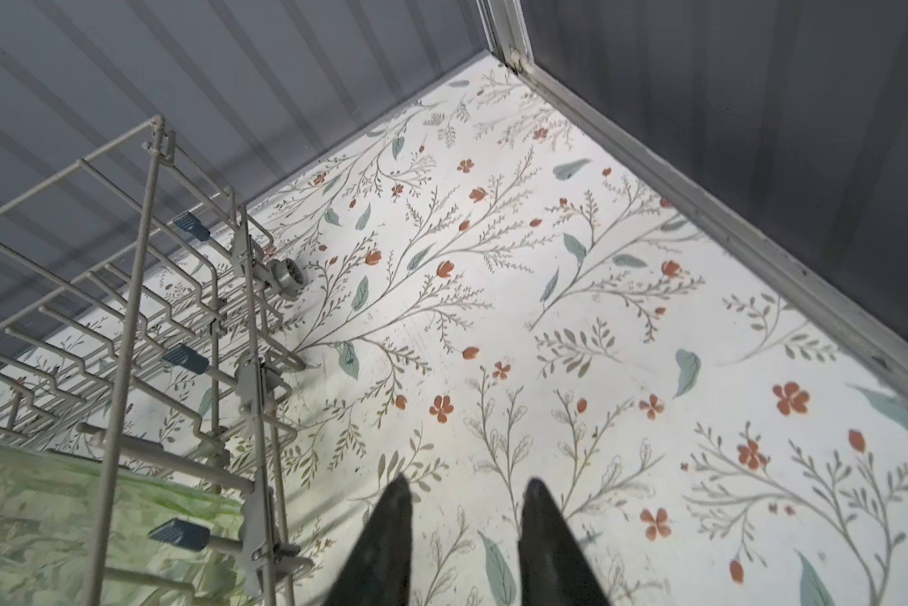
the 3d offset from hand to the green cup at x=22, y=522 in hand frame 19.4 centimeters to the left, then 9.8 centimeters down, then 6.0 centimeters forward
